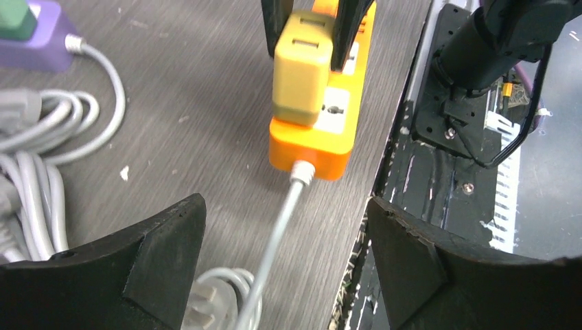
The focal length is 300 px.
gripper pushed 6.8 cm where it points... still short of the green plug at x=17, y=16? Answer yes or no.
Yes
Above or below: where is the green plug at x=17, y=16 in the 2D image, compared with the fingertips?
The green plug at x=17, y=16 appears above the fingertips in the 2D image.
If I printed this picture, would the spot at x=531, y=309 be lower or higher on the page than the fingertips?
The spot at x=531, y=309 is lower in the picture.
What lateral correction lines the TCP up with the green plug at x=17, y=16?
From here, 194 mm left.
